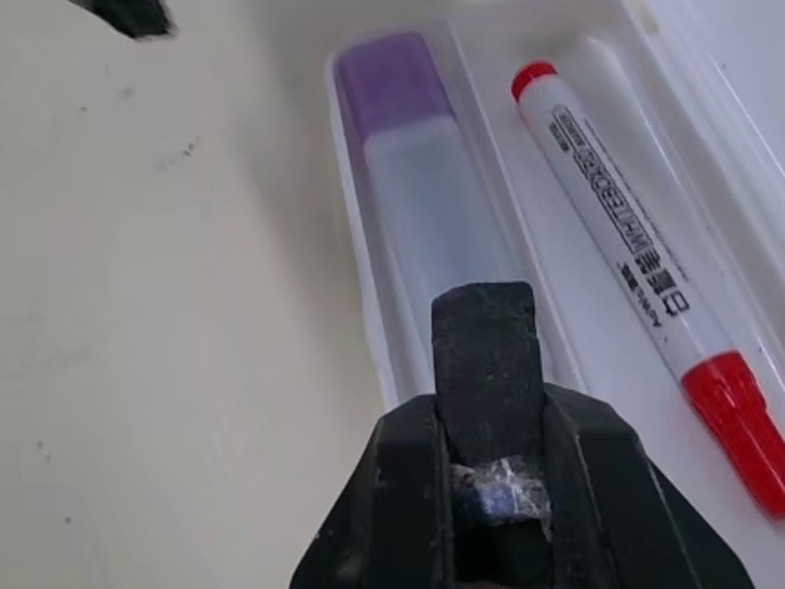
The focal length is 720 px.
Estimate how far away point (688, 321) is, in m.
0.16
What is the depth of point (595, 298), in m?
0.17
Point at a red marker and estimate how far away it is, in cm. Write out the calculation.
Position in the image: (720, 385)
Edge pixels: (635, 306), (685, 275)
Size in the image = √((685 - 635)² + (306 - 275)²) = 59 px
Actual size ≈ 1.3 cm
Distance = focal length · actual size / size in the image = 720 · 1.3 / 59 = 15.9 cm
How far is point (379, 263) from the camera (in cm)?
18.0
